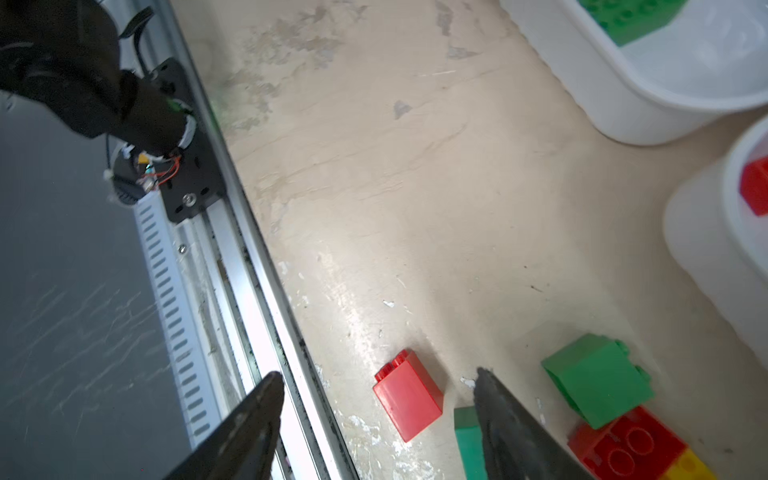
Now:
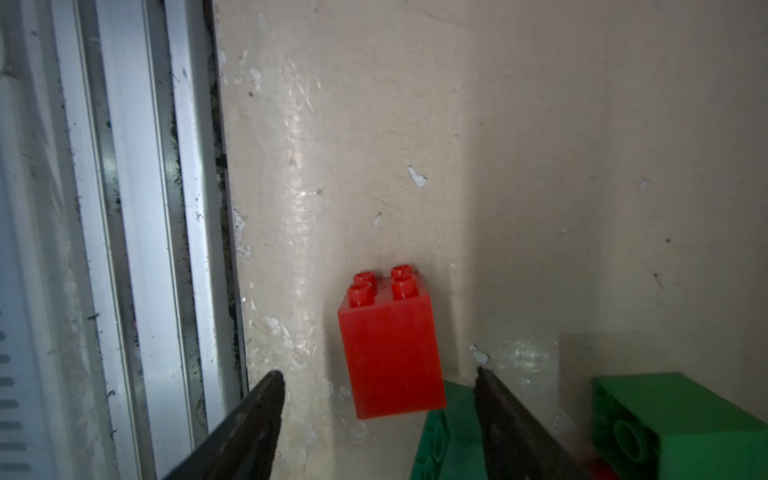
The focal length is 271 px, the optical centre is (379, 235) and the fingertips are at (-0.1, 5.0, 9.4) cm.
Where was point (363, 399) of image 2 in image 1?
[403, 431]
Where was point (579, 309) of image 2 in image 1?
[505, 326]
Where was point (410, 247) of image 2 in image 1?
[402, 339]
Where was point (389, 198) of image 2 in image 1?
[381, 320]
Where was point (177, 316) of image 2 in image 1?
[306, 443]
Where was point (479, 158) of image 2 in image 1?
[412, 279]
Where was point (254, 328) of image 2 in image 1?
[345, 427]
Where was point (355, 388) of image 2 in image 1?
[397, 428]
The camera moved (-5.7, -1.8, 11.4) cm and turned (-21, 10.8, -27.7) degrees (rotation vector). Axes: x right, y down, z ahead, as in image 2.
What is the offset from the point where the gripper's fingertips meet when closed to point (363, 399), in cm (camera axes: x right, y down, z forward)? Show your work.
In image 1: (403, 431)
Lens distortion: small, but non-square pixels can throw off triangulation
Depth ~ 9.8 cm
Right of the camera ~ -0.6 cm
Down from the camera ~ 5.5 cm
From the fingertips = (right, down, depth) - fingertips = (-0.6, 5.5, 9.8) - (-0.1, 5.0, 9.4) = (-0.5, 0.5, 0.4) cm
Would closing now pinch that exact spot? yes
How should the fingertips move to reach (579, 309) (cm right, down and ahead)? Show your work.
In image 1: (505, 326)
Lens distortion: small
With the camera's turn undone = (505, 326) rotated by (21, -10.8, 27.7) degrees = (415, 255)
Disparity in x = 415 - 579 = -164 px
Pixels from centre = 415 - 379 = 36 px
Depth = (focal length * move right - pixels from centre * move ahead) / disparity = (271 * (-5.7) - 36 * 11.4) / (-164) = (-1544.7 - 410.4) / (-164) = -1955.1 / (-164) = 11.9 cm
Right of the camera ~ 8.8 cm
Down from the camera ~ 3.1 cm
From the fingertips = (right, down, depth) - fingertips = (8.8, 3.1, 11.9) - (-0.1, 5.0, 9.4) = (8.9, -1.9, 2.5) cm
Would closing now pinch that exact spot? no
